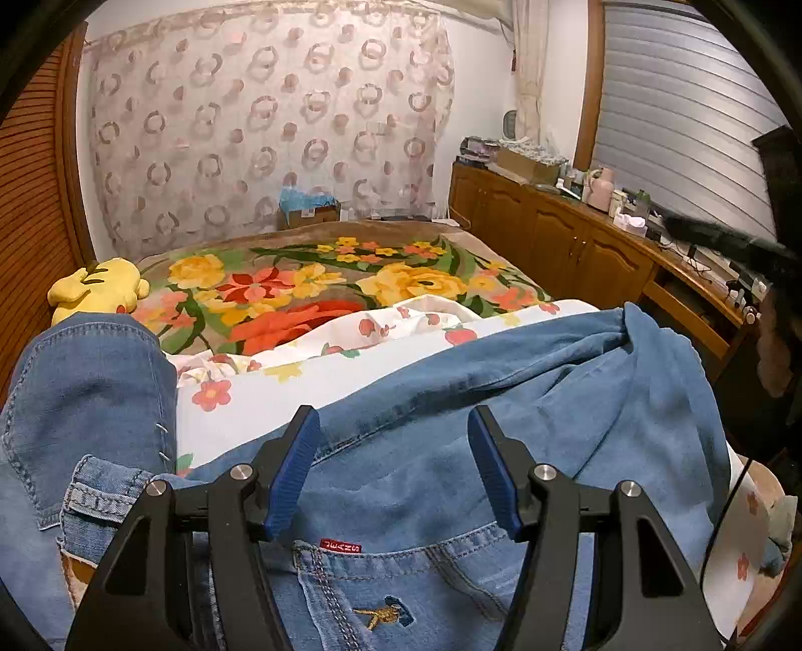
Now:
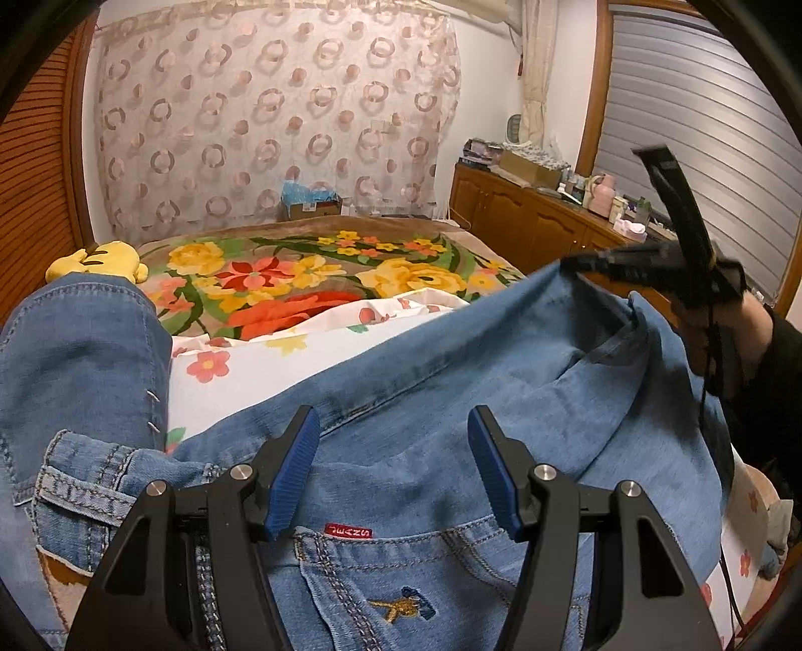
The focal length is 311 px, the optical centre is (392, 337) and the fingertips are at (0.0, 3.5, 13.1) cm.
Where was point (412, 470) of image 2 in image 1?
[396, 492]
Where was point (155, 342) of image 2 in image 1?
[161, 376]
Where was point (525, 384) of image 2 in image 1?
[510, 403]
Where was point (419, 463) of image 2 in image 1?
[403, 486]
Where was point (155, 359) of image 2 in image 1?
[162, 392]
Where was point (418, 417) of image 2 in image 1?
[402, 444]
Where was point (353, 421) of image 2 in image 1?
[340, 453]
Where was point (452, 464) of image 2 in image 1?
[435, 485]
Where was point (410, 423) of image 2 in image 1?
[394, 449]
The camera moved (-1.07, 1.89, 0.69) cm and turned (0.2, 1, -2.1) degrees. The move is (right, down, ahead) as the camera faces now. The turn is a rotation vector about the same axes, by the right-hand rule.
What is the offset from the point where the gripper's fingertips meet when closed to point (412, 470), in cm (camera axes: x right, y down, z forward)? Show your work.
Match in image 1: (396, 492)
Lens distortion: too large to triangulate
Depth by eye ~ 13.8 cm
Right of the camera ~ 0.9 cm
Down from the camera ~ 6.3 cm
Offset = (right, down, depth) - fingertips = (0.9, 6.3, 13.8) - (0.0, 3.5, 13.1) = (0.9, 2.8, 0.7) cm
Would closing now pinch that exact spot? no
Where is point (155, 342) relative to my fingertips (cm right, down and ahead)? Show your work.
Match in image 1: (161, 376)
Lens distortion: too large to triangulate
Depth by eye ~ 15.6 cm
Right of the camera ~ -15.3 cm
Down from the camera ~ 0.3 cm
Offset = (right, down, depth) - fingertips = (-15.3, 0.3, 15.6) - (0.0, 3.5, 13.1) = (-15.3, -3.2, 2.5) cm
Would closing now pinch that exact spot? no
